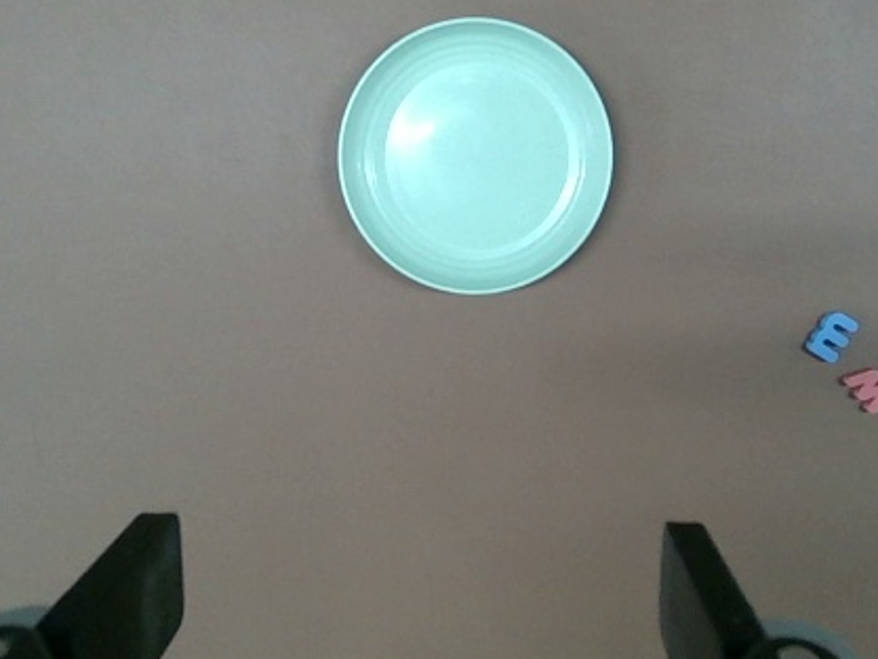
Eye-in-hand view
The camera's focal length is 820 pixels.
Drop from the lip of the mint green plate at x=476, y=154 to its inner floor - 18mm
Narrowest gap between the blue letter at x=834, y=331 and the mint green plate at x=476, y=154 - 191mm
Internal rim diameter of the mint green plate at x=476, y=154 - 188mm
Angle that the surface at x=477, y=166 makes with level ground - 1 degree
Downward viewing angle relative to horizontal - 78 degrees
